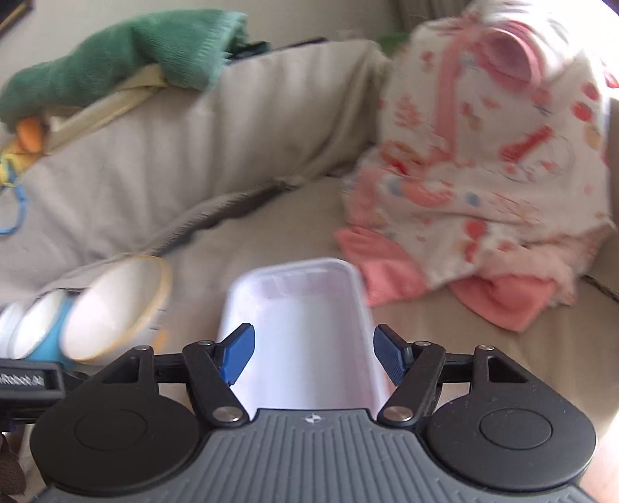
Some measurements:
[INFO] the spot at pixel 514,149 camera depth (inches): 9.0
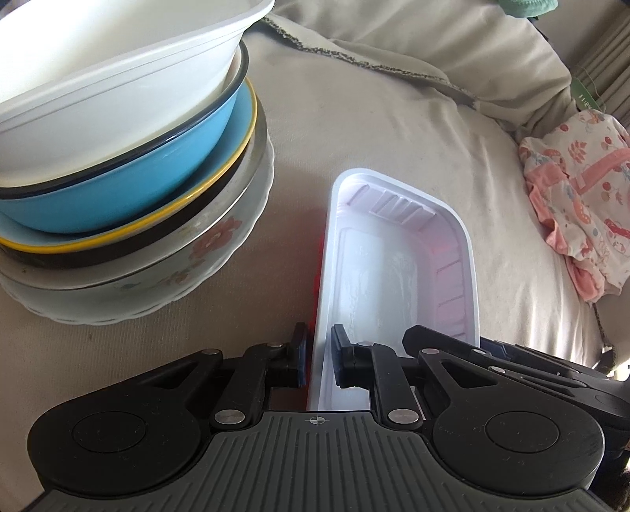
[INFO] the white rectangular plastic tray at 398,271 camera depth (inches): 7.7
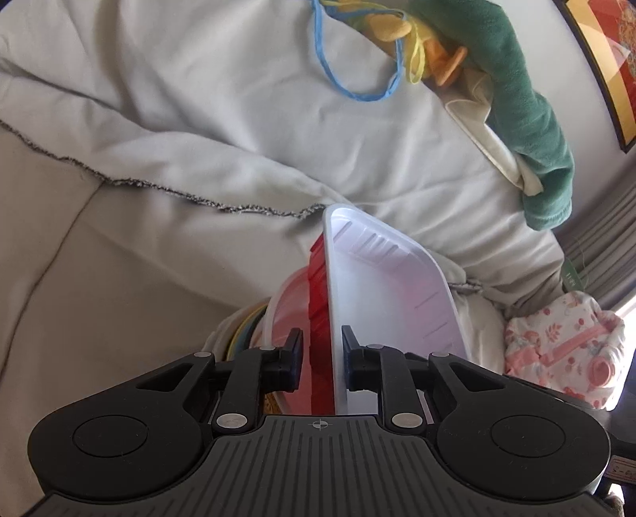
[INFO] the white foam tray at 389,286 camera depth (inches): 8.6
